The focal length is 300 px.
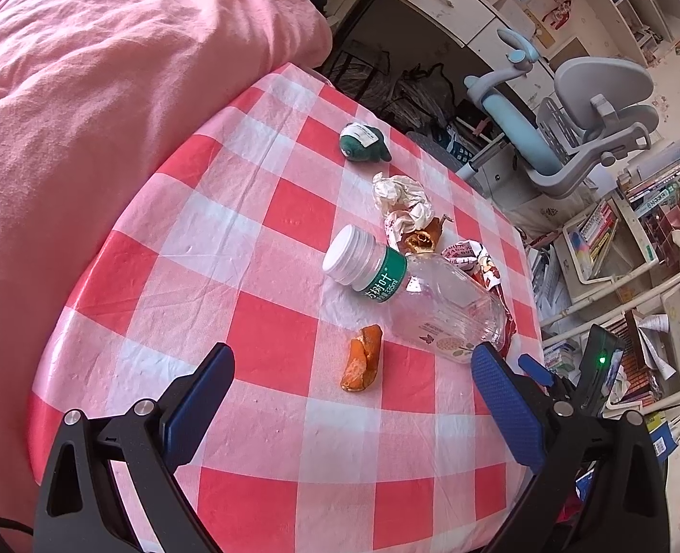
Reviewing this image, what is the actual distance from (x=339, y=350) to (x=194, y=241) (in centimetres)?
11.9

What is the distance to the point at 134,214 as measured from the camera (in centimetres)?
14.7

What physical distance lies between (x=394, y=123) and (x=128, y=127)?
1344mm

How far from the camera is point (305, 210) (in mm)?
232

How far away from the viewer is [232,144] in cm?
21.5

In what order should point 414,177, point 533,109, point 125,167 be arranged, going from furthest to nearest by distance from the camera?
point 533,109, point 414,177, point 125,167

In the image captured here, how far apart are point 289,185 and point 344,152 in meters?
0.079

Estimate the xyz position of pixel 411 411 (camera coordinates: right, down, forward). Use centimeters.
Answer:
(5.3, 10.2, 20.2)

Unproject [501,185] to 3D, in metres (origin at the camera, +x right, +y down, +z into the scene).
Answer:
(0.643, -0.359, 1.012)

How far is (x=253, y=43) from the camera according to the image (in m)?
0.262

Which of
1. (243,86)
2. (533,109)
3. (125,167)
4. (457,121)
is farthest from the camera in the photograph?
(457,121)

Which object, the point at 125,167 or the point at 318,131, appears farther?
the point at 318,131

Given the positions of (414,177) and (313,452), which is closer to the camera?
(313,452)

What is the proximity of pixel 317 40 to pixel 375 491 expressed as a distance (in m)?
0.608

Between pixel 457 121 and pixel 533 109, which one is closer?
pixel 533 109

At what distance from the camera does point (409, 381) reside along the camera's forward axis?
0.704ft

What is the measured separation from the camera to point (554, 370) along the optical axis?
0.706 m

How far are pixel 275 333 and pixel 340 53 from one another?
131.6 cm

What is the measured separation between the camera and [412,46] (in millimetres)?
1146

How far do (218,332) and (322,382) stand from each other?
0.233 ft

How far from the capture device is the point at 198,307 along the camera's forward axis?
155 mm

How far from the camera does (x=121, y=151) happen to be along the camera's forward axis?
0.145 meters

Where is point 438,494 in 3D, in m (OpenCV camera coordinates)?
(0.074, 0.172, 0.176)
